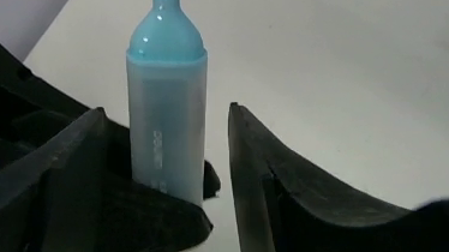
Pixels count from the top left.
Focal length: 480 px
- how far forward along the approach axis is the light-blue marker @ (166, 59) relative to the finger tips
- 0.006 metres.
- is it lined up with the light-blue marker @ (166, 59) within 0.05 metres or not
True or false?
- True.
